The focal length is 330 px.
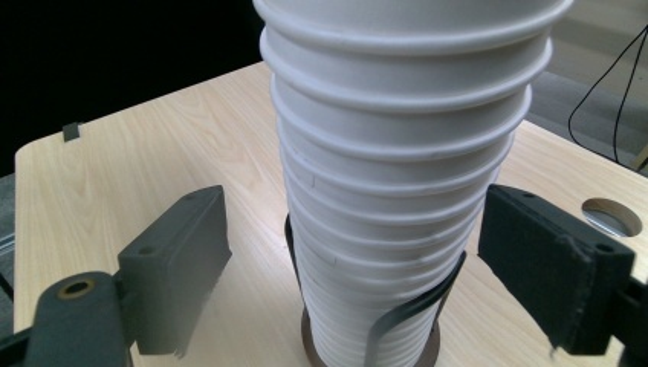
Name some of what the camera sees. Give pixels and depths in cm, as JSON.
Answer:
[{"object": "tabletop", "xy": [610, 216], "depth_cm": 34.2}, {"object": "light wood-grain table", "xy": [138, 144], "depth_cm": 46.4}]

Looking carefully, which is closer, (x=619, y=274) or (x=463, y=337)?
(x=619, y=274)

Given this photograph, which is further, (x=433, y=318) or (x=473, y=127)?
(x=433, y=318)

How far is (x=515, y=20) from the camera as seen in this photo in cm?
7.1

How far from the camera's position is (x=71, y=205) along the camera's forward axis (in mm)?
390

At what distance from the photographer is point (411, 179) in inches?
3.90

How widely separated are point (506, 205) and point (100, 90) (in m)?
0.983

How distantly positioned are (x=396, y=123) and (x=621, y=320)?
0.196ft

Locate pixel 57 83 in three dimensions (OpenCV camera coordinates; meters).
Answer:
(-0.626, -0.235, 0.776)

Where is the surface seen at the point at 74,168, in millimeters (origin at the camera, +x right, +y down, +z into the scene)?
(-330, -19, 436)

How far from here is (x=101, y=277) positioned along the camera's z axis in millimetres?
63

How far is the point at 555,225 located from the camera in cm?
7.3

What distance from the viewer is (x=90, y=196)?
0.399 m

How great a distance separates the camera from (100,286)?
2.37 inches

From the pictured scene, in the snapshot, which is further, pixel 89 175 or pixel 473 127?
pixel 89 175

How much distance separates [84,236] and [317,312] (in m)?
0.304

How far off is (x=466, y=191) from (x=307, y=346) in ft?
0.686

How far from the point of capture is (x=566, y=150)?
0.401 meters
